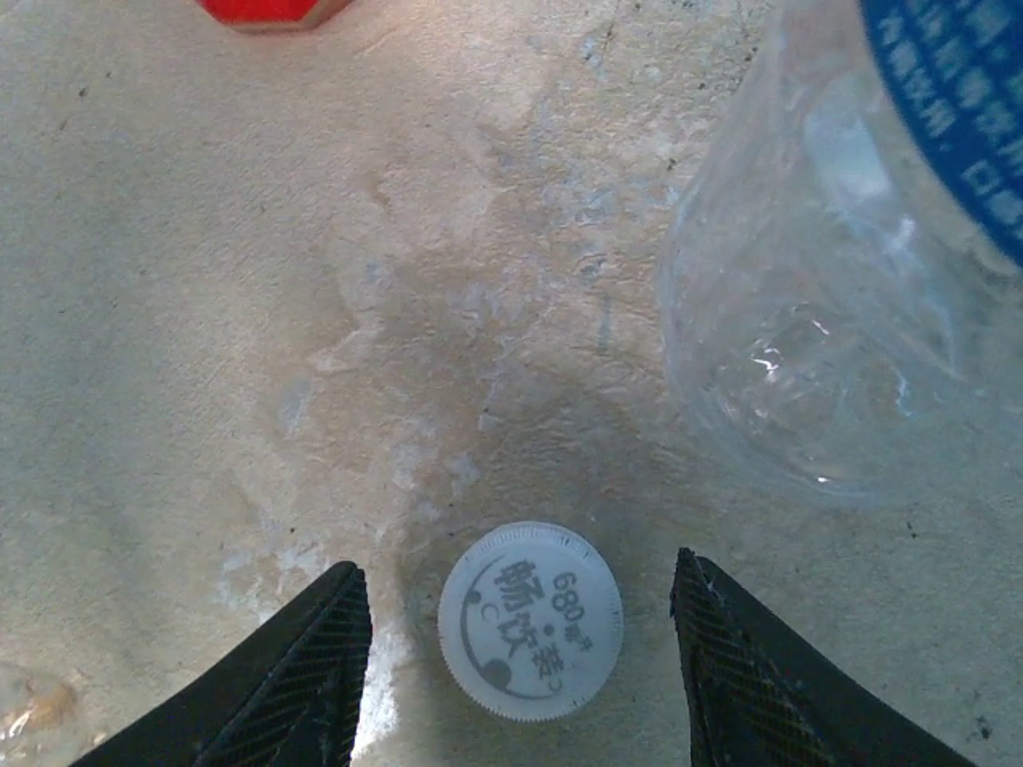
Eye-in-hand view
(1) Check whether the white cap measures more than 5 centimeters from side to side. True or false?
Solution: false
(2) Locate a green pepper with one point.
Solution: I can't tell, because I don't see any green pepper.
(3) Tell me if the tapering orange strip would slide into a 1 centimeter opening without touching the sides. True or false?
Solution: I can't spot any tapering orange strip.
